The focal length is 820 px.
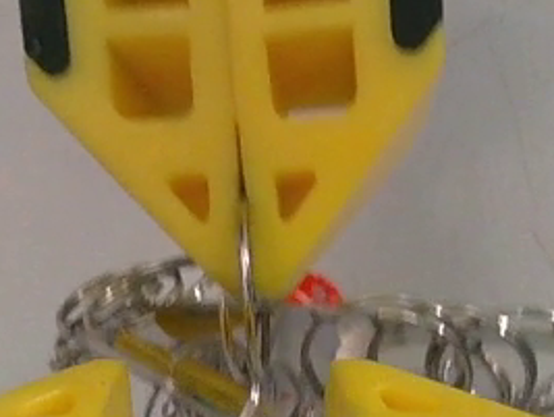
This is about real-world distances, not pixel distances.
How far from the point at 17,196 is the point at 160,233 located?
64 mm

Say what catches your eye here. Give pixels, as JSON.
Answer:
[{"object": "keyring", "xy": [256, 337]}]

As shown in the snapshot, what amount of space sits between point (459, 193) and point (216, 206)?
204 millimetres

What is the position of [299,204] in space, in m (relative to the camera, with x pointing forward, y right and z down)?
(0.102, 0.003, -0.001)

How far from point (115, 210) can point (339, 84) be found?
221 mm

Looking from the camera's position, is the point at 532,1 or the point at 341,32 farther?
the point at 532,1

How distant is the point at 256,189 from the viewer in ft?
0.327

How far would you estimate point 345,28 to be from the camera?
0.093 meters

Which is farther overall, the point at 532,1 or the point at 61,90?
the point at 532,1

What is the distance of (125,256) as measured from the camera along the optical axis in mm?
309

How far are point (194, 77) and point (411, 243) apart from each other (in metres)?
0.202

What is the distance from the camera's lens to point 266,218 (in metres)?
0.100

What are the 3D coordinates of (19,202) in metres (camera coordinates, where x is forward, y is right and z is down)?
(0.323, -0.103, -0.002)

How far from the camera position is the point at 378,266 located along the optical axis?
28.9cm

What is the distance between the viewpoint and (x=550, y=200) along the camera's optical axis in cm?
28.5

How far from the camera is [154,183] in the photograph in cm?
10.0

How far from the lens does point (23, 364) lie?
304 mm
